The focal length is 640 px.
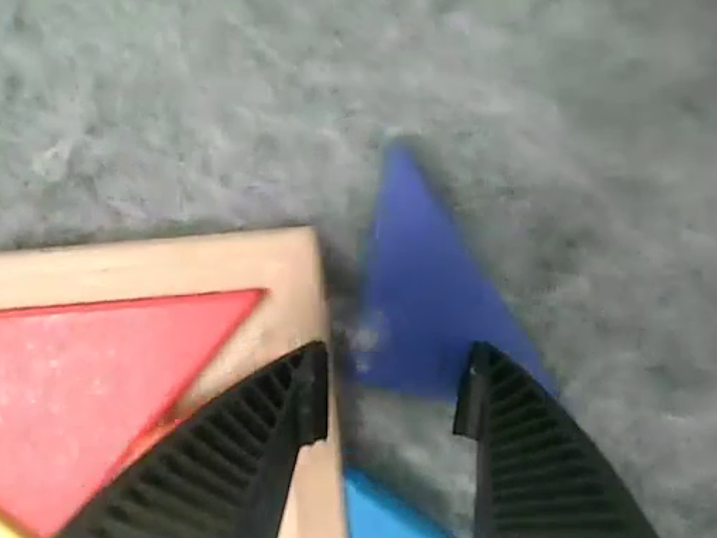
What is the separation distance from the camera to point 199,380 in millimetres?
133

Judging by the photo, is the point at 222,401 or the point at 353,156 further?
the point at 353,156

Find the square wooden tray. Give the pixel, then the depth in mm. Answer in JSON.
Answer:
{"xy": [285, 254], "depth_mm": 126}

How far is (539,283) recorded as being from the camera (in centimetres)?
13.7

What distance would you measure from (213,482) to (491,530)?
38 mm

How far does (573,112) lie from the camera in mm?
130

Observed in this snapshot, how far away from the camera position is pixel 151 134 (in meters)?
0.129

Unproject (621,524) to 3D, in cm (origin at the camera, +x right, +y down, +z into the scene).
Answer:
(3.4, 3.3, 8.5)

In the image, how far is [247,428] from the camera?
0.348ft

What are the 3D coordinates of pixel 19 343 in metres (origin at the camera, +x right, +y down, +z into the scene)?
(-0.069, 0.015, 0.130)

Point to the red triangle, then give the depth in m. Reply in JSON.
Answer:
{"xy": [59, 374], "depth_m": 0.132}

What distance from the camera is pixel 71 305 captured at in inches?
5.08

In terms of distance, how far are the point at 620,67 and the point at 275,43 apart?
69 mm

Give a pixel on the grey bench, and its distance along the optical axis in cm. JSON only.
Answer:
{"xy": [610, 92], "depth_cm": 12.9}

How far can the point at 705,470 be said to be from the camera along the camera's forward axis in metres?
0.147

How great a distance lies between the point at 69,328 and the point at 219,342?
0.030 meters

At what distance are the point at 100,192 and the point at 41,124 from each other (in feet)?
0.057

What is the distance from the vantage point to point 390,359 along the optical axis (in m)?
0.136
